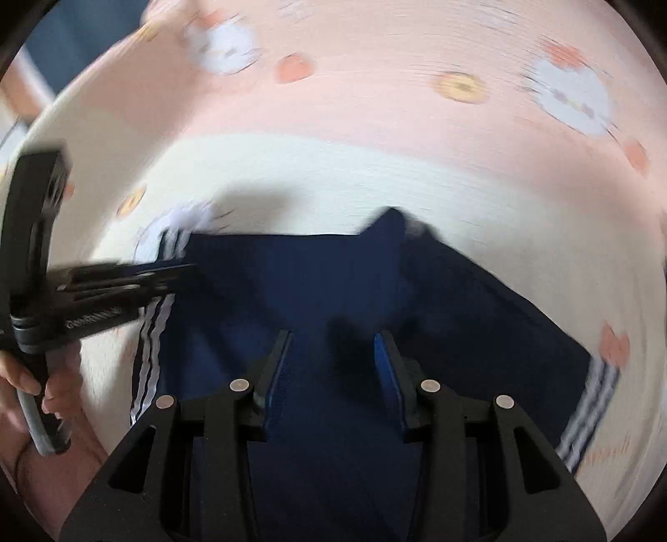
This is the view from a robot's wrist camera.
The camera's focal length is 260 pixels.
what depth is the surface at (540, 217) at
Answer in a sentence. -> It's roughly 6.4 inches from the lens.
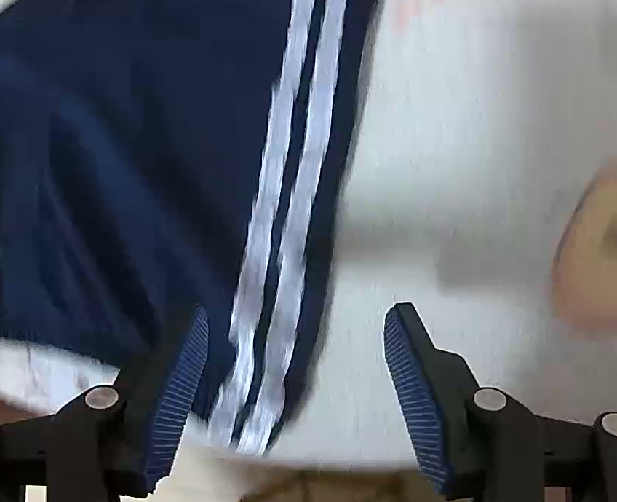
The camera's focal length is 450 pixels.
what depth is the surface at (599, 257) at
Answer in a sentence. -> It's roughly 6.2 inches from the lens.
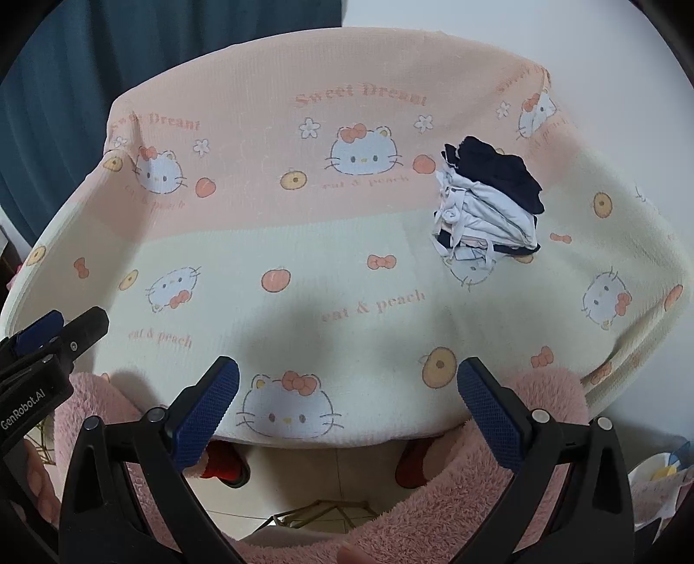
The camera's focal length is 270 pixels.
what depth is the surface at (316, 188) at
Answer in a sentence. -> It's roughly 25.0 inches from the lens.
